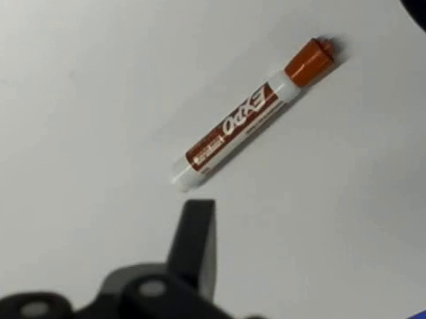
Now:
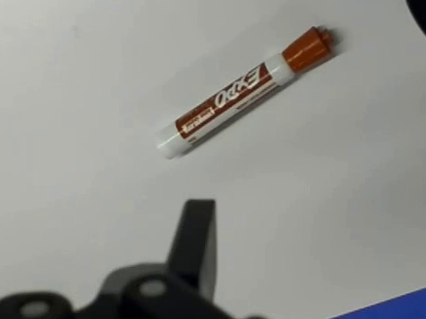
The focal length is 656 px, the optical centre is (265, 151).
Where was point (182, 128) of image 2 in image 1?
[193, 160]
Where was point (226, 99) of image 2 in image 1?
[234, 125]
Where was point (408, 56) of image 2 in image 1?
[415, 55]
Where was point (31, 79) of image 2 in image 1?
[35, 129]
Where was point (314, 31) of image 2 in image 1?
[315, 43]
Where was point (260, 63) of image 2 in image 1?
[264, 83]
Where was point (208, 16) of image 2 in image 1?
[203, 42]
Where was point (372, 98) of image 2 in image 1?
[384, 103]
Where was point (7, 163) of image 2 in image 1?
[23, 217]
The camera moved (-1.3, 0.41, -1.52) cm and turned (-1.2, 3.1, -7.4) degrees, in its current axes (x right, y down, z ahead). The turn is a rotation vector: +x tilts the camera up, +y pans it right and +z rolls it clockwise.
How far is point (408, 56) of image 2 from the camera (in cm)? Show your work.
Same point in image 1: (415, 55)
Lens distortion: small
Without the rotation = (415, 55) rotated by (1.2, -3.1, 7.4) degrees = (390, 60)
Parallax in x = 390 - 408 = -18 px
Pixels from centre = 390 - 265 = 125 px
Depth = (focal length * move right - pixels from centre * move ahead) / parallax = (656 * (-1.3) - 125 * (-1.52)) / (-18) = (-852.8 - (-190)) / (-18) = -662.8 / (-18) = 36.8 cm
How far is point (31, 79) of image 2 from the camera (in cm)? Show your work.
Same point in image 1: (35, 129)
Lens distortion: small
Without the rotation = (35, 129) rotated by (1.2, -3.1, 7.4) degrees = (0, 82)
Parallax in x = 0 - 31 = -31 px
Pixels from centre = 0 - 265 = -265 px
Depth = (focal length * move right - pixels from centre * move ahead) / parallax = (656 * (-1.3) - (-265) * (-1.52)) / (-31) = (-852.8 - 402.8) / (-31) = -1255.6 / (-31) = 40.5 cm
